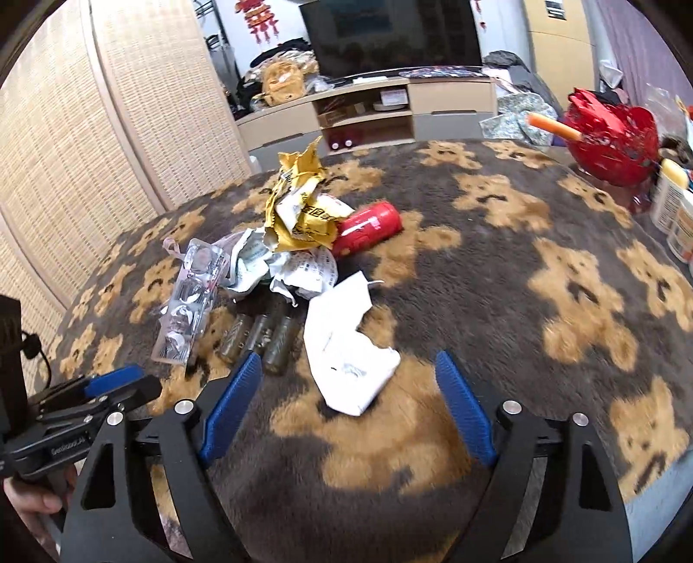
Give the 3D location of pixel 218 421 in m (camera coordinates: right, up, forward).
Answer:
(-0.041, -0.044, 0.071)

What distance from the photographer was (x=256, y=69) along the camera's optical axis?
3.912 feet

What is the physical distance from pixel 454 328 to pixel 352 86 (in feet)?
4.77

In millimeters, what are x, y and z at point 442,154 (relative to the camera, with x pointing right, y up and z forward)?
(151, 202, 361)

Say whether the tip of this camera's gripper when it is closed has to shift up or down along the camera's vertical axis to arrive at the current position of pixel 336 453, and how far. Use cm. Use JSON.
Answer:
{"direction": "down", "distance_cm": 5.7}

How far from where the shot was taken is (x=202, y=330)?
199mm

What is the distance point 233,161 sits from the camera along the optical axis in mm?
943

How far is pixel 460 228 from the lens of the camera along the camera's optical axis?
0.757ft

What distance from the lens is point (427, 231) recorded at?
239 mm

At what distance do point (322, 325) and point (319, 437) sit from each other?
7.1cm

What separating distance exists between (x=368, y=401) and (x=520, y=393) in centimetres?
9.0

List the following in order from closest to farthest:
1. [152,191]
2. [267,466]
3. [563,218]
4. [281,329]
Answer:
1. [267,466]
2. [281,329]
3. [563,218]
4. [152,191]

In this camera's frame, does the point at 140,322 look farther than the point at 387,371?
Yes

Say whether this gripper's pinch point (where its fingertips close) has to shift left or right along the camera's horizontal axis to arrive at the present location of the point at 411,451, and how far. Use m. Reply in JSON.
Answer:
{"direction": "right", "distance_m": 0.034}

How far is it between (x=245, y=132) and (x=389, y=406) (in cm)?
164.2

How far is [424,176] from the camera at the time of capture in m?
0.32

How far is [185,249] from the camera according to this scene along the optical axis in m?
0.34

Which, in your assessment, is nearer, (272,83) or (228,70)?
(272,83)

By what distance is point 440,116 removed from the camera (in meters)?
1.15

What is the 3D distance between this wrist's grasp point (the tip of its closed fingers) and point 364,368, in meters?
0.03

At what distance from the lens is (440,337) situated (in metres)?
0.16

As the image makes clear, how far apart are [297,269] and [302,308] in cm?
3.4

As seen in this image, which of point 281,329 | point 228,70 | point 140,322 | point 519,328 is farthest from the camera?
point 228,70

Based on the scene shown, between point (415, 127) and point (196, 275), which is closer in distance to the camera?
point (196, 275)

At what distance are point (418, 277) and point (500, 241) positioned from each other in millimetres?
87

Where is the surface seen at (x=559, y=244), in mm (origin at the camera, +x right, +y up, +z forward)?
(197, 37, 185)

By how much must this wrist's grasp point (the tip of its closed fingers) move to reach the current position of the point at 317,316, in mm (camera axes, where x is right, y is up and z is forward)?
(-20, 15, 48)
